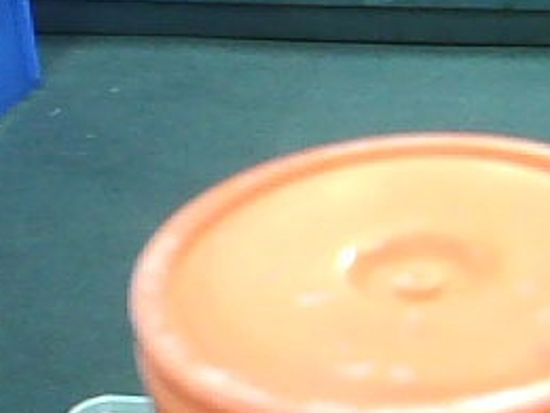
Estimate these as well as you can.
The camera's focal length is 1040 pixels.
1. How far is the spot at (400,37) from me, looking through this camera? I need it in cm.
approximately 115.6 cm
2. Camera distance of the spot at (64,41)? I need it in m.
approximately 1.229 m
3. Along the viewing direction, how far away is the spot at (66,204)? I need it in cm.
approximately 84.0 cm
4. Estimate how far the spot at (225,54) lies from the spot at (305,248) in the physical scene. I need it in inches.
approximately 42.8 in
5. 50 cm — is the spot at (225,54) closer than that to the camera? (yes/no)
no
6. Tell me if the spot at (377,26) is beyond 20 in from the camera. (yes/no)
yes
